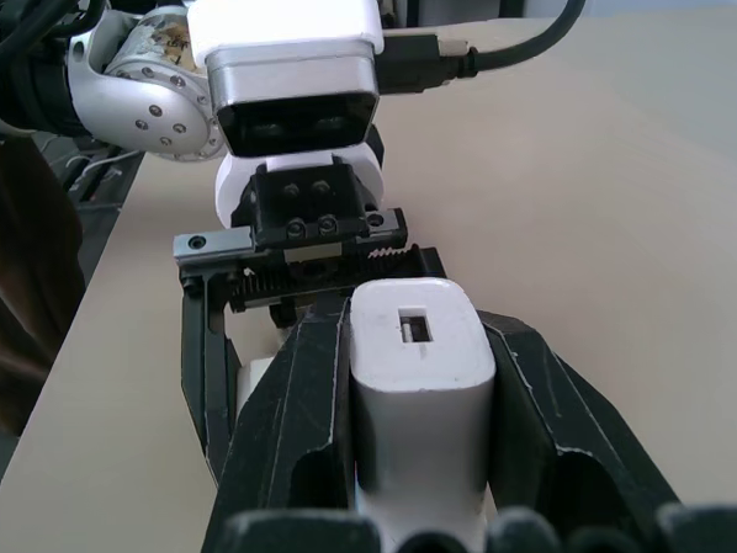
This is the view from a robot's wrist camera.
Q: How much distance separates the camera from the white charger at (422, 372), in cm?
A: approx. 7.2 centimeters
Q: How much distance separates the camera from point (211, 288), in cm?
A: approx. 15.1 centimeters
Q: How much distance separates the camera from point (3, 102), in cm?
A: approx. 22.3 centimeters
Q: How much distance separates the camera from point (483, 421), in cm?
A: approx. 7.4 centimeters
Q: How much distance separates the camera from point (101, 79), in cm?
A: approx. 21.4 centimeters
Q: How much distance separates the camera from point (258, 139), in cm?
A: approx. 13.0 centimeters
